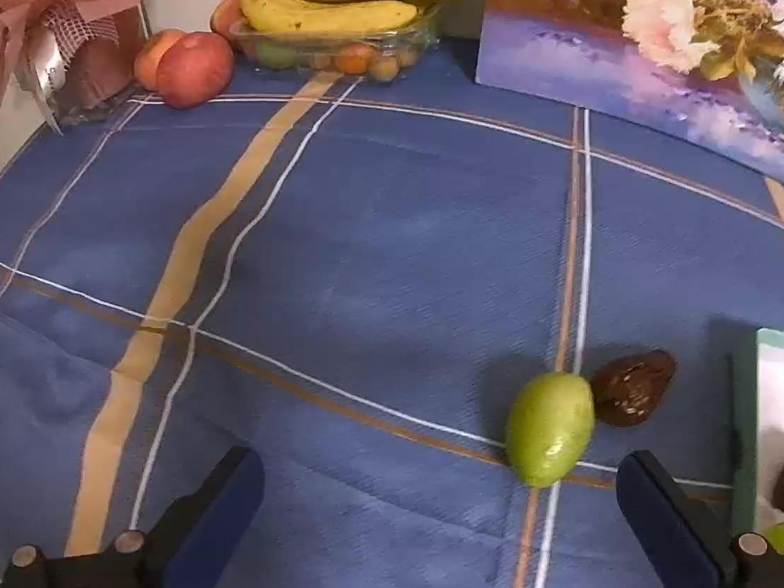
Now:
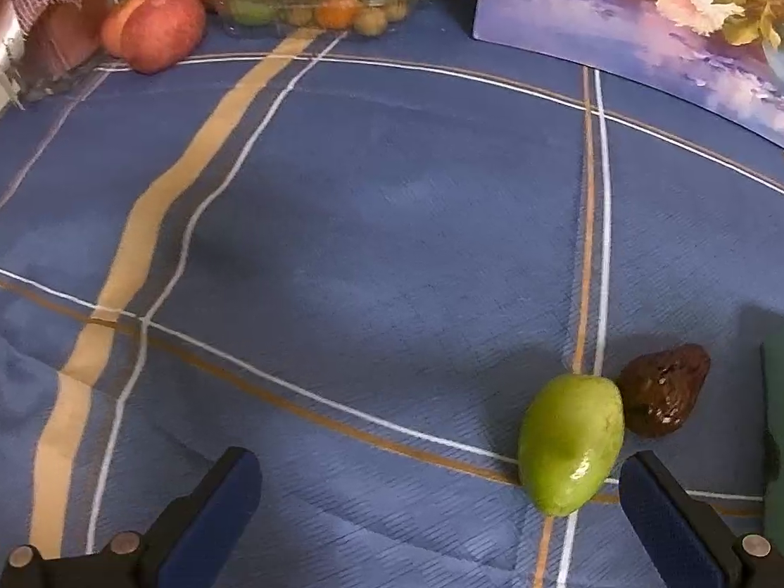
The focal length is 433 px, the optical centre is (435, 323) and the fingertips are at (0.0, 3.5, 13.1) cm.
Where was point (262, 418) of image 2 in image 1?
[292, 410]
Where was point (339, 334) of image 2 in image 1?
[357, 341]
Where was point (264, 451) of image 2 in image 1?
[293, 437]
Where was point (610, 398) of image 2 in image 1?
[582, 393]
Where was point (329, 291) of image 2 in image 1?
[347, 306]
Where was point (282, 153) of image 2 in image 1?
[308, 190]
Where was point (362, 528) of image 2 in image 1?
[377, 499]
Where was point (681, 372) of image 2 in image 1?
[644, 371]
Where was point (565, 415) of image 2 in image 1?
[544, 406]
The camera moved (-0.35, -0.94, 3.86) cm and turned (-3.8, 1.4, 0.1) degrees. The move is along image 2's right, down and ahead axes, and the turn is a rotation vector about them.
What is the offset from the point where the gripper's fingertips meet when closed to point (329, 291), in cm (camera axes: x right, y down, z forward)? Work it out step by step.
Same point in image 1: (347, 306)
Lens distortion: too large to triangulate
Estimated depth ≈ 18.4 cm
Right of the camera = (x − centre x) × depth ÷ focal length = (329 − 435) × 18.4 ÷ 433 = -4.5 cm
Down from the camera = (y − centre y) × depth ÷ focal length = (291 − 323) × 18.4 ÷ 433 = -1.4 cm
From the fingertips = (right, down, depth) − fingertips = (-4.5, -1.4, 18.4) − (0.0, 3.5, 13.1) = (-4.5, -4.9, 5.3) cm
Is that point where the fingertips would close? no
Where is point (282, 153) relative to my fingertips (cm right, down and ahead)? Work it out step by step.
Same point in image 1: (308, 190)
Lens distortion: too large to triangulate
Estimated depth ≈ 21.7 cm
Right of the camera ≈ -8.5 cm
Down from the camera ≈ -9.4 cm
From the fingertips = (right, down, depth) − fingertips = (-8.5, -9.4, 21.7) − (0.0, 3.5, 13.1) = (-8.5, -12.9, 8.6) cm
Is that point where the fingertips would close? no
